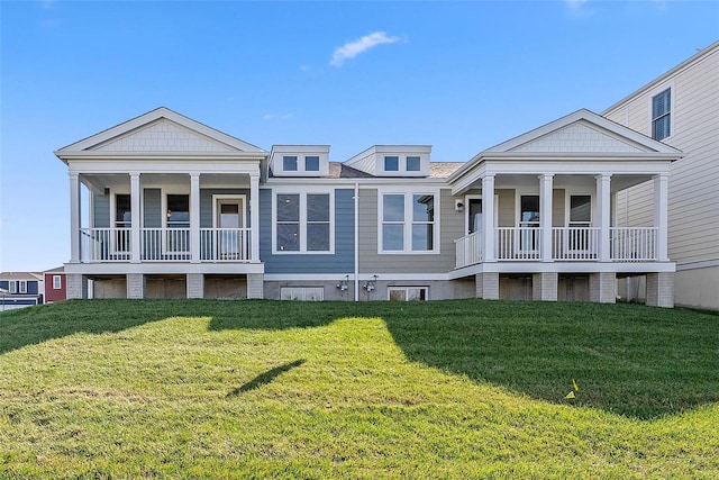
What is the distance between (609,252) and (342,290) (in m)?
6.38

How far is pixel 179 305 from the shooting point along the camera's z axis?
10000mm

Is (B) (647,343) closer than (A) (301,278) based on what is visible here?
Yes

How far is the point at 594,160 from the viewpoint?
1199cm

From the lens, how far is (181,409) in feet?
16.8

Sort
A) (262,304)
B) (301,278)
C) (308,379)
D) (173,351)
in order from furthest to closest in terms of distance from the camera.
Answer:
1. (301,278)
2. (262,304)
3. (173,351)
4. (308,379)

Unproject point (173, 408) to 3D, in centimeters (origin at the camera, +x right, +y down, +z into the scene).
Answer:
(-179, 162, 515)

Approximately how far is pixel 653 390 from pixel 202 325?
6133 mm

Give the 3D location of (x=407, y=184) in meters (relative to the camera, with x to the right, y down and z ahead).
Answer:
(1.23, -1.42, 13.81)

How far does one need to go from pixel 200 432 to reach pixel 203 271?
297 inches

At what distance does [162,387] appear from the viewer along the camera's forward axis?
5703 millimetres

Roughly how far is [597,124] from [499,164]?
7.87ft

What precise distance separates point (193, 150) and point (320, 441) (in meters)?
9.07

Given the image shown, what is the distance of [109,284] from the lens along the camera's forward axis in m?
13.5

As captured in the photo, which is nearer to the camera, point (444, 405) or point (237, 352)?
point (444, 405)

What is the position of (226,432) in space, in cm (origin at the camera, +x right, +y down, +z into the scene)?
(-116, 167, 467)

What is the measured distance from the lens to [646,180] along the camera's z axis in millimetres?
13102

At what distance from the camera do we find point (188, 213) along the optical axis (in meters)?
14.0

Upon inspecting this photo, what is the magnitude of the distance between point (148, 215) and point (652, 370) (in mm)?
11774

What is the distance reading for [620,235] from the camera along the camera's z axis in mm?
13891

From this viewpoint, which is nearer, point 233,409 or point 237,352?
point 233,409

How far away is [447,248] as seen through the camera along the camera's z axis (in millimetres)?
13812

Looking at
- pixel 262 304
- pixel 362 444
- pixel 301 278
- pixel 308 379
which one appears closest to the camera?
pixel 362 444
